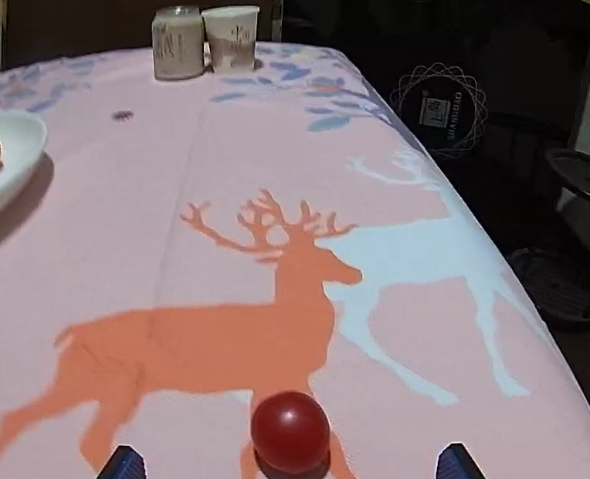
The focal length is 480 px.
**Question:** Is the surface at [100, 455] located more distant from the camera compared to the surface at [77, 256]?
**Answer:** Nope

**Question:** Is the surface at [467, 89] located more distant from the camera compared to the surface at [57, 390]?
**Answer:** Yep

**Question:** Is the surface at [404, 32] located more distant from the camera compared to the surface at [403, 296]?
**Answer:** Yep

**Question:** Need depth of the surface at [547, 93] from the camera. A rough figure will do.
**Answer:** Approx. 139 cm

